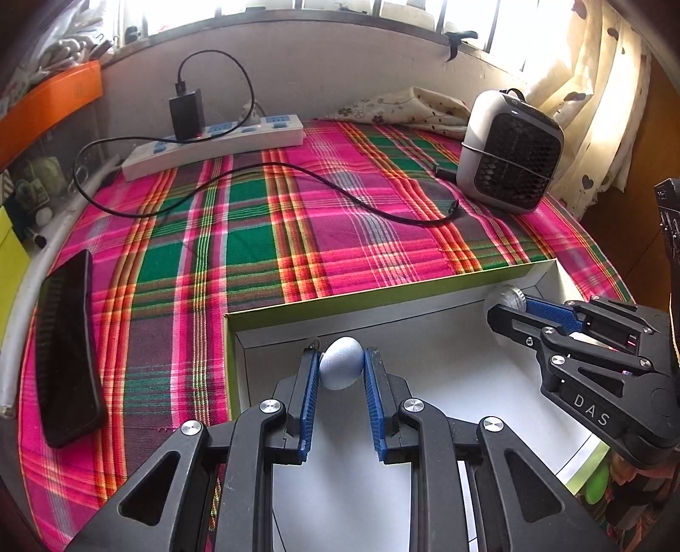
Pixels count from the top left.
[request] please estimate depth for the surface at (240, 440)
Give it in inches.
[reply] ~2.4 inches
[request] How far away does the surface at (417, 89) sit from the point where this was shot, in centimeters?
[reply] ~35.9 centimeters
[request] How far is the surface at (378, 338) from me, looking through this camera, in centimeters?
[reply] ~14.4 centimeters
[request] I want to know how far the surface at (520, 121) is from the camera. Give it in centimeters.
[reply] ~17.0 centimeters
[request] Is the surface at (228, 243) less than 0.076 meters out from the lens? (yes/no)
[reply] no
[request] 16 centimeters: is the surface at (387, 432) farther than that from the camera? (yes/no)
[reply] no
